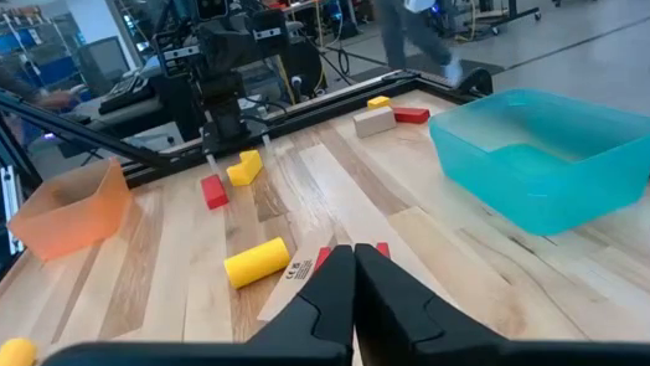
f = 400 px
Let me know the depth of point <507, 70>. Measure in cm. Point <507, 70> sits about 288.6 centimeters away.
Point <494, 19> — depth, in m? 3.640 meters or so.
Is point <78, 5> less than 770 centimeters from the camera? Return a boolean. true
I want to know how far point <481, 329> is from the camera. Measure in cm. I'd say 6.3 centimeters.
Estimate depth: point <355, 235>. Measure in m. Its depth is about 0.422 meters.
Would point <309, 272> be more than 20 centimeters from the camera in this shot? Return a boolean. true
